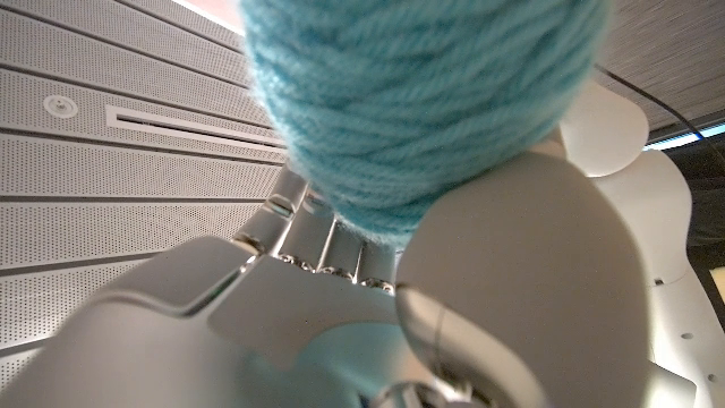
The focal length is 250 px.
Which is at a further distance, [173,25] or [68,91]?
[173,25]

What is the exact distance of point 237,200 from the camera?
4.143 feet

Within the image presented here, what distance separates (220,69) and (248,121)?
0.28m

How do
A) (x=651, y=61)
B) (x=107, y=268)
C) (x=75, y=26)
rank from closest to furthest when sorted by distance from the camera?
(x=107, y=268) < (x=75, y=26) < (x=651, y=61)

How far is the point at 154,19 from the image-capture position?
1.18 meters

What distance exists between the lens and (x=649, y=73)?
1589 millimetres

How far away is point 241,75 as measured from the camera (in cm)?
144.6

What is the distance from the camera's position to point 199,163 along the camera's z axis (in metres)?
1.17

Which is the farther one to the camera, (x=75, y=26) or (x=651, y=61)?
(x=651, y=61)

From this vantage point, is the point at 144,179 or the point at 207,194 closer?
the point at 144,179

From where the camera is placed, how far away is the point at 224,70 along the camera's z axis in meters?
1.38

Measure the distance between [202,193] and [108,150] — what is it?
0.33 metres

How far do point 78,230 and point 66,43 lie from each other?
65.2 centimetres

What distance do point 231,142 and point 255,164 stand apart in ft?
0.49

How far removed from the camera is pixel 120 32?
106.5 centimetres

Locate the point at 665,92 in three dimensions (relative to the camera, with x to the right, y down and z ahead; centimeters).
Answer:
(192.2, -71.8, 162.5)

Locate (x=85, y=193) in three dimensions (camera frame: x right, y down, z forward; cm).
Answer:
(-97.1, -6.3, 87.0)

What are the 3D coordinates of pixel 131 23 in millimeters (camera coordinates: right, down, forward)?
(-1031, -770, 1107)

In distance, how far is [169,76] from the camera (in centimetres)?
116.3

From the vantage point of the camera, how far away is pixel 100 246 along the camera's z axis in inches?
34.10

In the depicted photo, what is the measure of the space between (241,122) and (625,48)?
91.72 inches

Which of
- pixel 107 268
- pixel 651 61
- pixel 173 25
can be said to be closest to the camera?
pixel 107 268

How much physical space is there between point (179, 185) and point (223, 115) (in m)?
0.43
